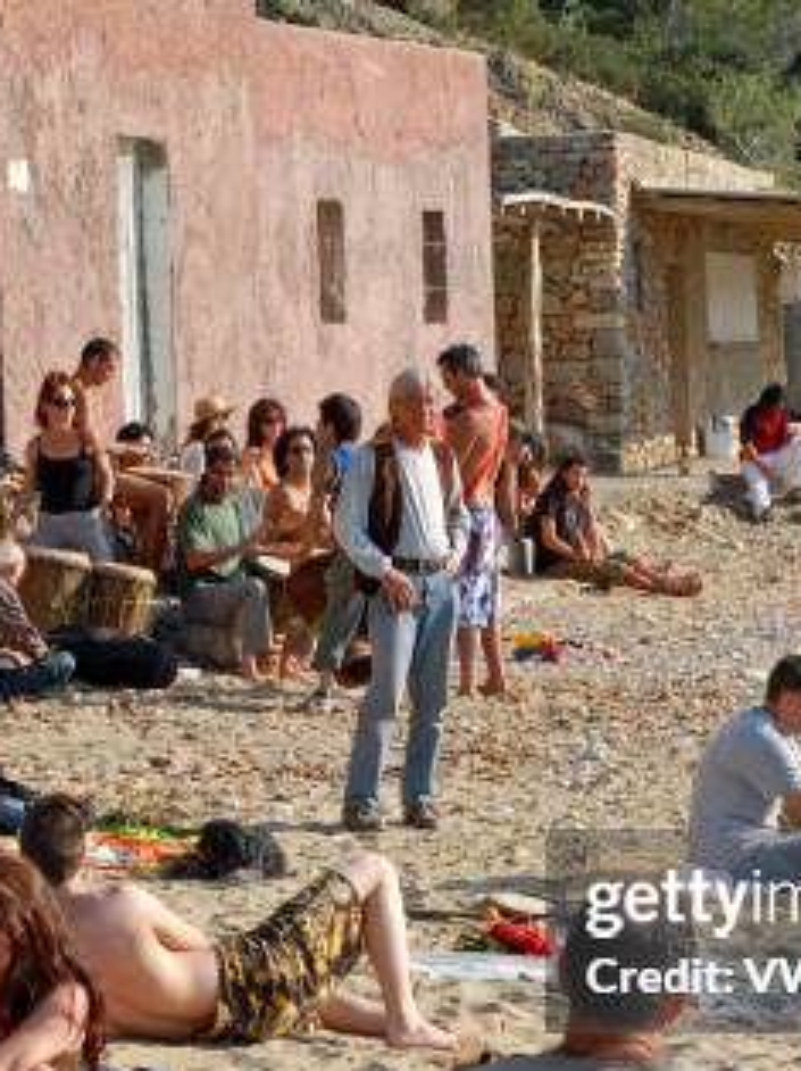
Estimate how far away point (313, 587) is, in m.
15.62
